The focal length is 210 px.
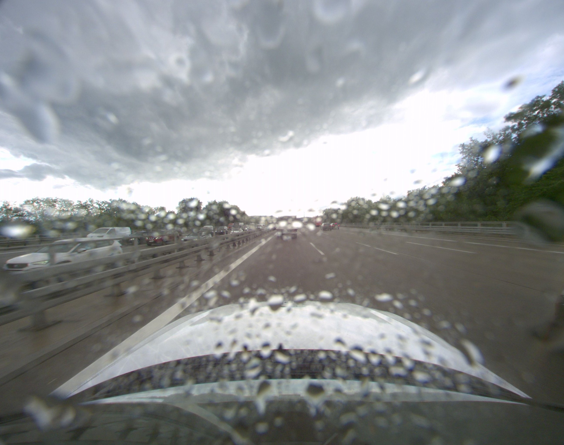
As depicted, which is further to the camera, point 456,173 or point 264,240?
point 456,173

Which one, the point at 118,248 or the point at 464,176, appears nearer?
the point at 118,248

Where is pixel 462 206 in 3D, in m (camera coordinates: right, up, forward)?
(22.06, 1.80, 26.36)

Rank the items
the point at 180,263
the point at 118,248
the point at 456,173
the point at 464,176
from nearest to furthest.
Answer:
the point at 180,263
the point at 118,248
the point at 464,176
the point at 456,173

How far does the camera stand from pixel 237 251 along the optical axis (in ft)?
37.3

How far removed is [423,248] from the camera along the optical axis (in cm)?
1198

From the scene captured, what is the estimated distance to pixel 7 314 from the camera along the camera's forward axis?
2.46 m

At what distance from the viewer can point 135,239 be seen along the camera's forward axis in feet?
22.9

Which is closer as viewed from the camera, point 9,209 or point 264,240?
point 264,240

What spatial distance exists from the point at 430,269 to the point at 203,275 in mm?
7084

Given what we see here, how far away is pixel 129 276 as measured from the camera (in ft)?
14.2

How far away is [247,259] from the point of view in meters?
9.00

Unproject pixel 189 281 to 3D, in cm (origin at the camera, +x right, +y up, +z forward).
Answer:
(-256, -158, 561)

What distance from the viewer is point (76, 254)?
30.8ft

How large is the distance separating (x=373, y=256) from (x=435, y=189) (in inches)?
1244

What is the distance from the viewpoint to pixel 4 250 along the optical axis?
12.2 feet

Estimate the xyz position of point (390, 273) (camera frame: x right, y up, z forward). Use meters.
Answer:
(3.06, -1.51, 6.15)

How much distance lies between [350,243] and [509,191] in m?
23.5

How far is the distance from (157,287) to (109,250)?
8734 mm

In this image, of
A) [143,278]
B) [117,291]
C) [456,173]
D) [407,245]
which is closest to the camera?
[117,291]

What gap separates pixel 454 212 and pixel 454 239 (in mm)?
14821

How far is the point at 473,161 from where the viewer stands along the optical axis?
29.3 meters

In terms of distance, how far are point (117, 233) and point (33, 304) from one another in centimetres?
2998
